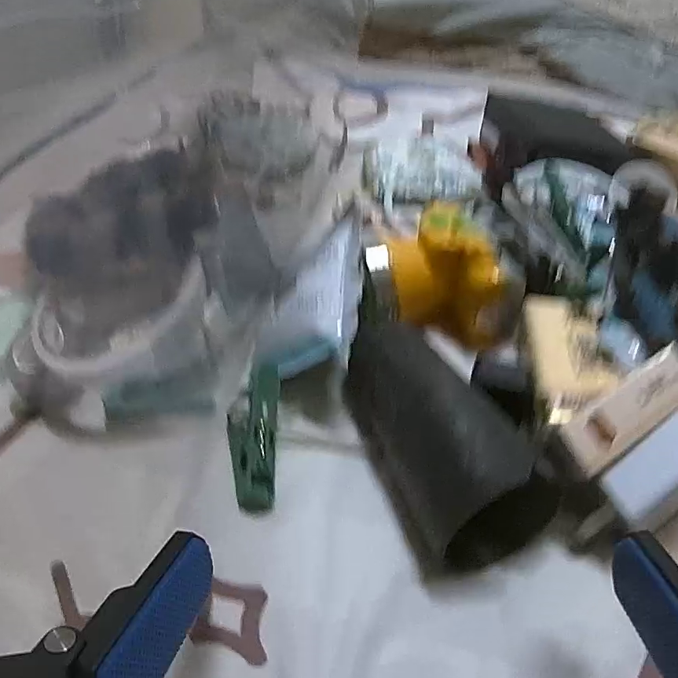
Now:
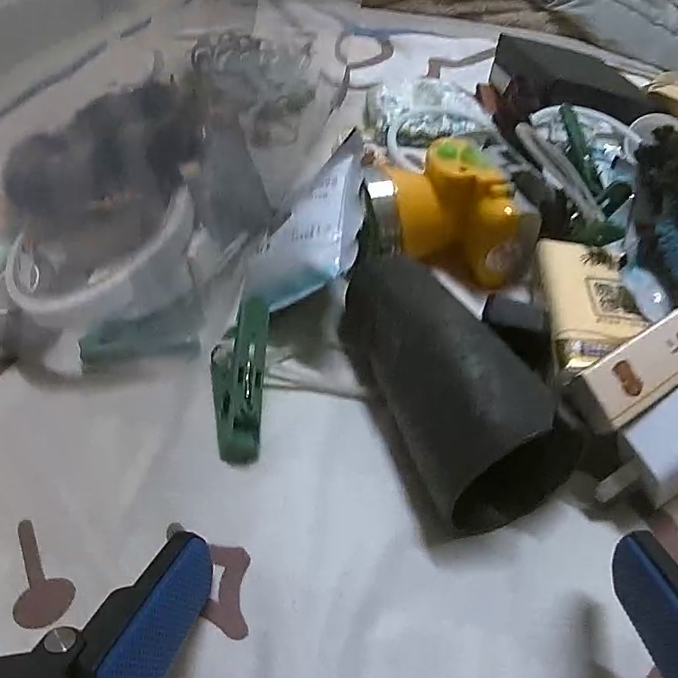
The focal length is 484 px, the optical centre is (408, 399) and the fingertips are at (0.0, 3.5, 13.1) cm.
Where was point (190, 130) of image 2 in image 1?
[203, 201]
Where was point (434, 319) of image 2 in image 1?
[427, 382]
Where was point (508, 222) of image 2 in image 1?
[494, 289]
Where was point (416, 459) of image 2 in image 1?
[413, 507]
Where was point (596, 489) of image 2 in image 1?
[577, 529]
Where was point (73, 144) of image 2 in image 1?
[93, 213]
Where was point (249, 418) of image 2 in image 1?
[264, 472]
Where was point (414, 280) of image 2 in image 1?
[409, 346]
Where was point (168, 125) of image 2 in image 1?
[183, 196]
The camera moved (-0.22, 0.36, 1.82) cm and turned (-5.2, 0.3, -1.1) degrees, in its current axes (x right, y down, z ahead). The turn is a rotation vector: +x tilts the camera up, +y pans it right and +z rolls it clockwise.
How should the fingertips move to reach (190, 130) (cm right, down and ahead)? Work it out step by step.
Match in image 1: (203, 201)
Lens distortion: too large to triangulate
Depth ≈ 15.6 cm
Right of the camera ≈ -8.6 cm
Down from the camera ≈ -10.7 cm
Offset = (right, down, depth) − fingertips = (-8.6, -10.7, 15.6) − (0.0, 3.5, 13.1) = (-8.6, -14.2, 2.5) cm
Between the fingers? no
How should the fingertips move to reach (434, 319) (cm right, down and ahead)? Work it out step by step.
Match in image 1: (427, 382)
Lens distortion: small
Corrected for the turn = (427, 382) rotated by (5.2, -0.3, 1.1) degrees = (425, 338)
Shift in y = 338 − 319 = 19 px
Pixels from centre = 338 − 399 = -61 px
Depth = (focal length × move down − pixels from centre × move ahead) / shift = (484 × 0.36 − (-61) × 1.82) / 19 = (174.24 − (-111.02)) / 19 = 285.26 / 19 = 15.0 cm
Right of the camera = (x − centre x) × depth / focal length = (434 − 408) × 15.0 / 484 = 0.8 cm
Down from the camera = (y − centre y) × depth / focal length = (319 − 399) × 15.0 / 484 = -2.5 cm
Offset = (right, down, depth) − fingertips = (0.8, -2.5, 15.0) − (0.0, 3.5, 13.1) = (0.8, -6.0, 1.9) cm
Between the fingers? no
